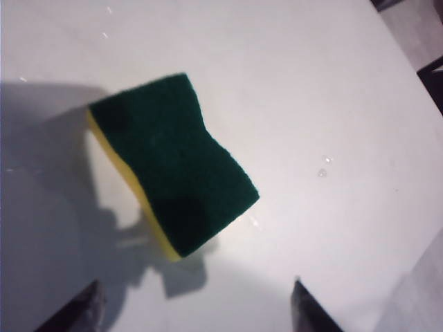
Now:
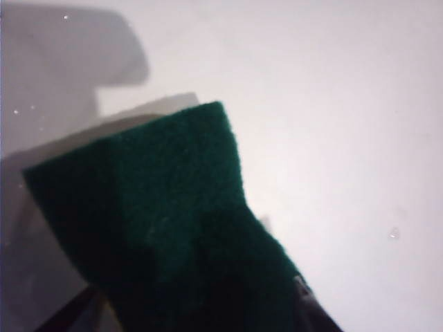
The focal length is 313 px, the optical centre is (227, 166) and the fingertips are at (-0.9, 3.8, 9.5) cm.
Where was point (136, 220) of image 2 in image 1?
[145, 132]
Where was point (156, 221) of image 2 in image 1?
[155, 133]
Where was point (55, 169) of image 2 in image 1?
[107, 105]
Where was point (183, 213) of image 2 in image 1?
[169, 130]
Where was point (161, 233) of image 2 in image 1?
[158, 139]
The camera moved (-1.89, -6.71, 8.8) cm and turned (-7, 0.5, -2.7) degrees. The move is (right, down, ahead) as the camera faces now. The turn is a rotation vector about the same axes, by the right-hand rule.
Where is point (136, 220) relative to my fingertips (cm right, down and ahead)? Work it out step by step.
Match in image 1: (145, 132)
Lens distortion: small
Without the rotation = (145, 132) rotated by (7, -0.5, 2.7) degrees = (143, 88)
Shift in y = 88 - 220 = -132 px
Pixels from centre = 88 - 166 = -78 px
Depth = (focal length × move down - pixels from centre × move ahead) / shift = (313 × (-6.71) - (-78) × 8.8) / (-132) = (-2100.23 - (-686.4)) / (-132) = -1413.83 / (-132) = 10.7 cm
Right of the camera = (x - centre x) × depth / focal length = (136 - 227) × 10.7 / 313 = -3.1 cm
Down from the camera = (y - centre y) × depth / focal length = (220 - 166) × 10.7 / 313 = 1.8 cm
From the fingertips = (right, down, depth) - fingertips = (-3.1, 1.8, 10.7) - (-0.9, 3.8, 9.5) = (-2.2, -2.0, 1.2) cm
If I closed now, would that point be between the fingertips? no
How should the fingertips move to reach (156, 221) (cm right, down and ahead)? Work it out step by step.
Match in image 1: (155, 133)
Lens distortion: small
Without the rotation = (155, 133) rotated by (7, -0.5, 2.7) degrees = (153, 90)
Shift in y = 90 - 221 = -131 px
Pixels from centre = 90 - 166 = -76 px
Depth = (focal length × move down - pixels from centre × move ahead) / shift = (313 × (-6.71) - (-76) × 8.8) / (-131) = (-2100.23 - (-668.8)) / (-131) = -1431.43 / (-131) = 10.9 cm
Right of the camera = (x - centre x) × depth / focal length = (156 - 227) × 10.9 / 313 = -2.5 cm
Down from the camera = (y - centre y) × depth / focal length = (221 - 166) × 10.9 / 313 = 1.9 cm
From the fingertips = (right, down, depth) - fingertips = (-2.5, 1.9, 10.9) - (-0.9, 3.8, 9.5) = (-1.6, -1.9, 1.4) cm
If I closed now, would that point be between the fingertips? no
